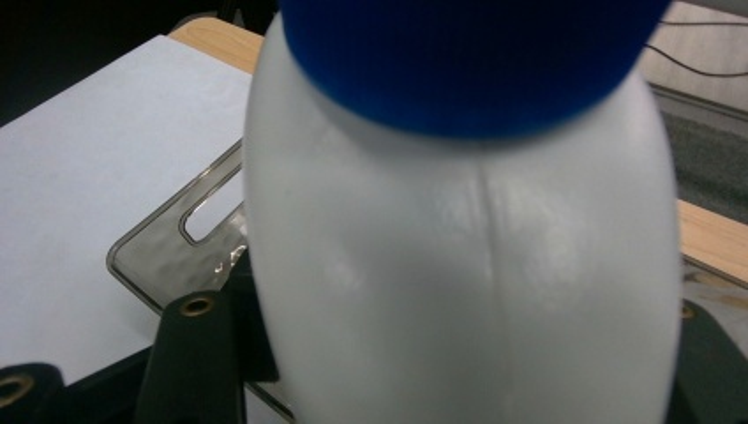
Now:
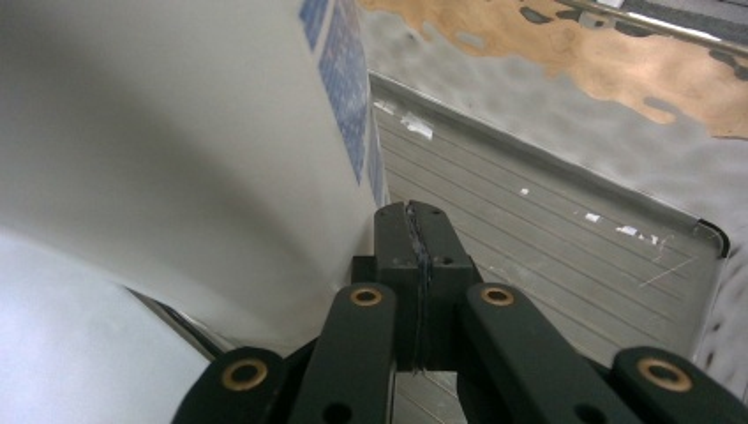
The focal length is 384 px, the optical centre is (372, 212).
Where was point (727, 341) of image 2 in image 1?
out of view
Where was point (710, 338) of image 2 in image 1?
out of view
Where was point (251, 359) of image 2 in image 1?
on the gripper
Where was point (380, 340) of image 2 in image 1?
on the gripper
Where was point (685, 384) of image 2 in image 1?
on the gripper
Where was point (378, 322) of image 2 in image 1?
on the gripper
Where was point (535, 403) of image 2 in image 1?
on the gripper
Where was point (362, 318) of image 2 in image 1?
on the gripper
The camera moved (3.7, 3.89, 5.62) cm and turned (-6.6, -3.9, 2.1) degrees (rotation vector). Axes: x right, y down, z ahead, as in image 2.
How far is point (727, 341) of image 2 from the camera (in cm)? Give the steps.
Match in image 1: out of view, so can't triangulate
Depth by eye ≈ 13.6 cm
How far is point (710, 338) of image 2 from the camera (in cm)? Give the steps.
Match in image 1: out of view, so can't triangulate
Depth by eye ≈ 14.3 cm
